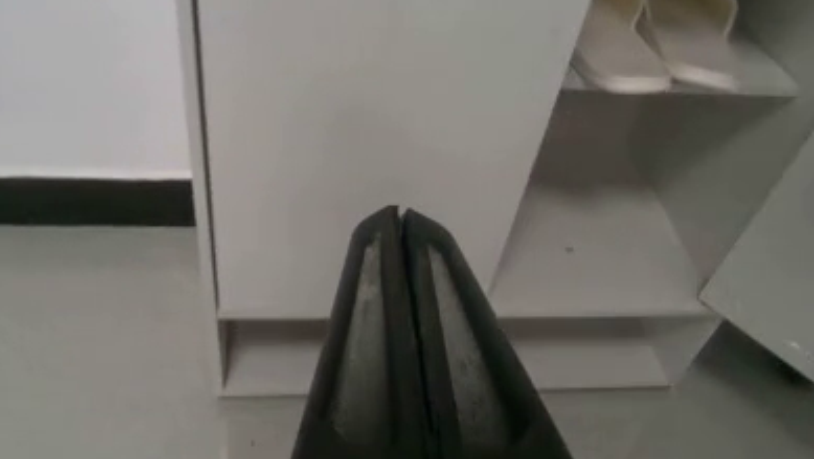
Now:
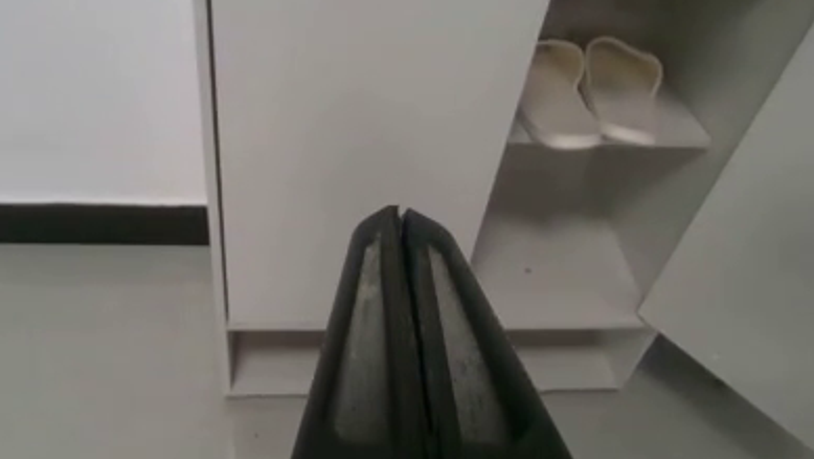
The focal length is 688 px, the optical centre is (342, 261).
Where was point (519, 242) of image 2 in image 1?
[559, 217]
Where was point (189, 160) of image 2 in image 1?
[173, 125]
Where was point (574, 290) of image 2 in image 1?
[623, 271]
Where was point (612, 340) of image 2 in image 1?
[661, 331]
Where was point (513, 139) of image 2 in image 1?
[567, 86]
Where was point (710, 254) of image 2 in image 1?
[798, 224]
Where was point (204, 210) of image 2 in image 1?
[189, 186]
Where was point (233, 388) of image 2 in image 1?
[225, 388]
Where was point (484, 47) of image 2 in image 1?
out of view
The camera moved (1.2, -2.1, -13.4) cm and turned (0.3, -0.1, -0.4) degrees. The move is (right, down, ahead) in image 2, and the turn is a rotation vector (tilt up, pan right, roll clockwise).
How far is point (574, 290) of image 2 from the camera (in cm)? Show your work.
In image 1: (623, 271)
Lens distortion: small
With the camera's turn undone = (623, 271) rotated by (-0.3, 0.1, 0.4) degrees = (624, 277)
Parallax in x = 624 - 574 = 50 px
Pixels from centre = 624 - 342 = 282 px
Depth = (focal length · move right - pixels from centre · move ahead) / parallax = (688 · 1.2 - 282 · (-13.4)) / 50 = (825.6 - (-3778.8)) / 50 = 4604.4 / 50 = 92.1 cm
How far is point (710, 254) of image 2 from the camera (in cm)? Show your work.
In image 1: (798, 224)
Lens distortion: small
With the camera's turn undone = (798, 224) rotated by (-0.3, 0.1, 0.4) degrees = (800, 231)
Parallax in x = 800 - 710 = 90 px
Pixels from centre = 800 - 342 = 458 px
Depth = (focal length · move right - pixels from centre · move ahead) / parallax = (688 · 1.2 - 458 · (-13.4)) / 90 = (825.6 - (-6137.2)) / 90 = 6962.8 / 90 = 77.4 cm
